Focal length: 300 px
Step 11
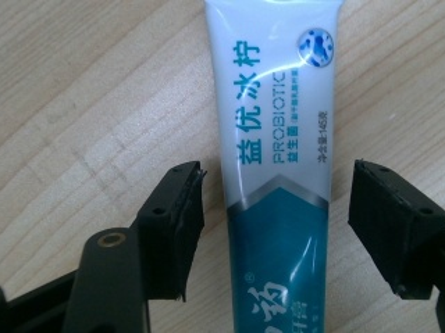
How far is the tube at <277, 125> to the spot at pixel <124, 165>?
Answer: about 0.061 meters
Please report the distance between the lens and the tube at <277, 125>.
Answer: about 0.095 meters
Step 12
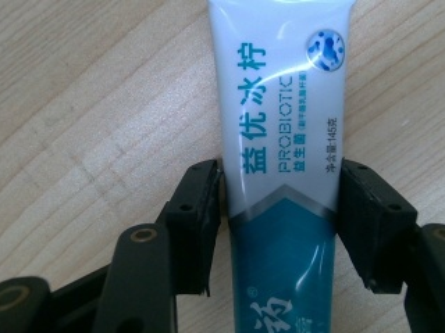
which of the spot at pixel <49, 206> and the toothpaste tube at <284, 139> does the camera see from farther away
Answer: the spot at pixel <49, 206>
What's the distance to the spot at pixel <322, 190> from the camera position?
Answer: about 0.078 meters
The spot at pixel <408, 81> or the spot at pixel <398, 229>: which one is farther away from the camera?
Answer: the spot at pixel <408, 81>
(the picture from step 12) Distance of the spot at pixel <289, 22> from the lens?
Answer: about 0.073 meters
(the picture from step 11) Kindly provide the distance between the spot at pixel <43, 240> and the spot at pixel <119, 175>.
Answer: about 0.043 meters
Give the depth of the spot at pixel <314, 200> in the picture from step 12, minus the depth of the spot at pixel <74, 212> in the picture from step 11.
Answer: -0.046 meters
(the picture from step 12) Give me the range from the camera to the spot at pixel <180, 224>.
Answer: about 0.070 meters
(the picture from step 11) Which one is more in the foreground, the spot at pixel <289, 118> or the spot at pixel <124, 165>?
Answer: the spot at pixel <289, 118>
